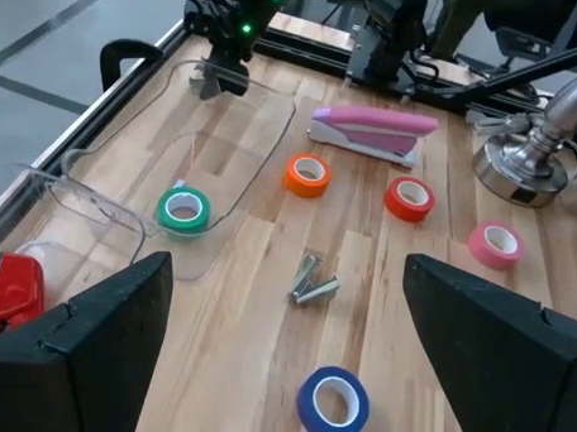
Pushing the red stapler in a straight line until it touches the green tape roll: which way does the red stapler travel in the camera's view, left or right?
right
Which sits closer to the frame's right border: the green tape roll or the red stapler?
the green tape roll
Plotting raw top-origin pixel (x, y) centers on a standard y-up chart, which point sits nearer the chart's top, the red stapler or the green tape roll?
the red stapler
